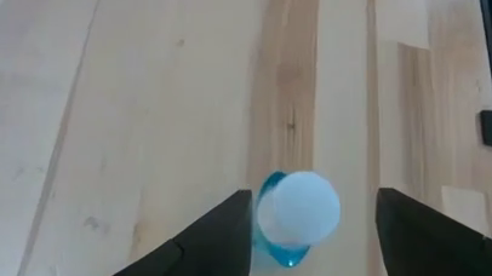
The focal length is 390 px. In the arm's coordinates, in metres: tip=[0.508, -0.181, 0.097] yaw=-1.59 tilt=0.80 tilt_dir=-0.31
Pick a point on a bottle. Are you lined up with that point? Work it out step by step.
Bottle: at (298, 202)
Where the gripper would land if lowered straight down: (304, 212)
Offset right in the image ≈ -0.002 m
Offset up in the image ≈ 0.003 m
Image right, in the arm's axes = (cos(yaw), sin(yaw)) = (cos(-1.59), sin(-1.59)) = (-0.019, -1.000)
Image up, in the arm's axes = (-sin(yaw), cos(yaw)) = (1.000, -0.019)
Move = offset right * image right + offset up * image up = -0.002 * (-0.019, -1.000) + 0.003 * (1.000, -0.019) = (0.003, 0.002) m
Goal = tip + move = (0.508, -0.181) + (0.003, 0.002) = (0.511, -0.179) m
Length of the move = sqrt(0.003^2 + 0.002^2) = 0.004 m
Lined up (within 0.02 m)? 0.004 < 0.02, so yes
